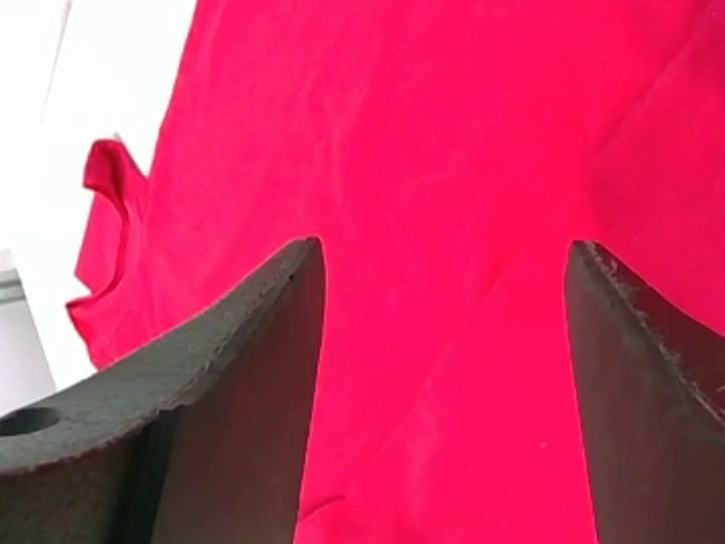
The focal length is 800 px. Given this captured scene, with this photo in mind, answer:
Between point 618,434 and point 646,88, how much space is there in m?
0.170

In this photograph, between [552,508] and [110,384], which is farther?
[552,508]

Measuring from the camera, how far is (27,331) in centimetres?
108.8

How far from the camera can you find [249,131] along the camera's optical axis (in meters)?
0.479

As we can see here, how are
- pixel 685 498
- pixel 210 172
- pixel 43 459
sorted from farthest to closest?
pixel 210 172
pixel 685 498
pixel 43 459

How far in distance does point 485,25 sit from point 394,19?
58 mm

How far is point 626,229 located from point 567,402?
0.071m

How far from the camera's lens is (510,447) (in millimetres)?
324

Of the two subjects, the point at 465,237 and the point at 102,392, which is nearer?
the point at 102,392

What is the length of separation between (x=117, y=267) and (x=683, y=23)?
58.5 centimetres

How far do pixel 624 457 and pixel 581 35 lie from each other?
0.197m

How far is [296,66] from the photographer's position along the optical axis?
424mm

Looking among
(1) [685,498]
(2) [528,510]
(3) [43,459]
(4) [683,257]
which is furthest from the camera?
(2) [528,510]

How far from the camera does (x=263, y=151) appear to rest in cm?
46.8

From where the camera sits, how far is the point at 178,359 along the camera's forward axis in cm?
9.9

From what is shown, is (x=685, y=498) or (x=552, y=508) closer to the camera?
(x=685, y=498)

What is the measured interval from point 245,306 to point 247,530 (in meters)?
0.031

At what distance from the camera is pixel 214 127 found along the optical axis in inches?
20.38

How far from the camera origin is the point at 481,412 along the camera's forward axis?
0.336m

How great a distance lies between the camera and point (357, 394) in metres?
0.416

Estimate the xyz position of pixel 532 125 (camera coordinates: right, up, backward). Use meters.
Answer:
(0.064, 0.055, -0.294)

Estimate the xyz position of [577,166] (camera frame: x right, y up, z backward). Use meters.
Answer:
(0.077, 0.038, -0.279)

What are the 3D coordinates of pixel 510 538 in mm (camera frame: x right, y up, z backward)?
(63, -113, -331)
